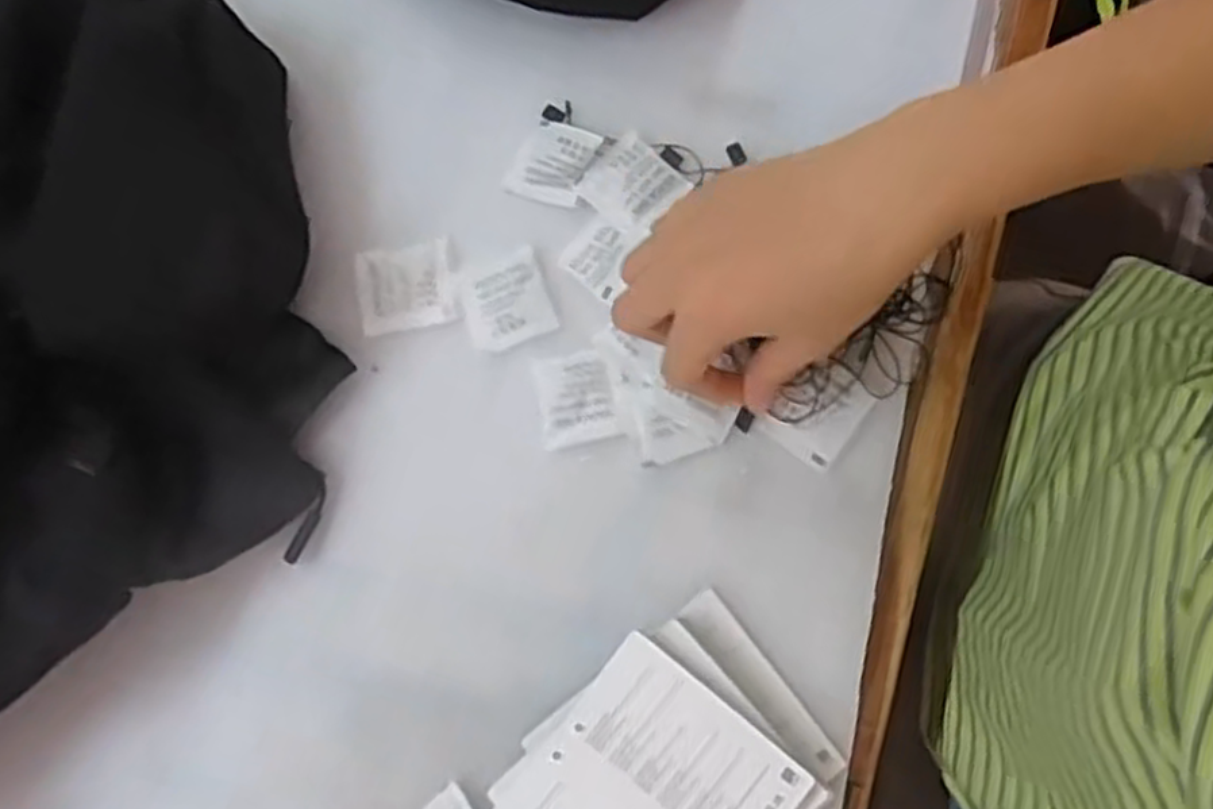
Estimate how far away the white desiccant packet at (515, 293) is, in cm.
45.4
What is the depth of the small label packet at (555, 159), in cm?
46.7
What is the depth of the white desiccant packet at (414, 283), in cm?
46.0
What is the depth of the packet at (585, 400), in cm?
44.4
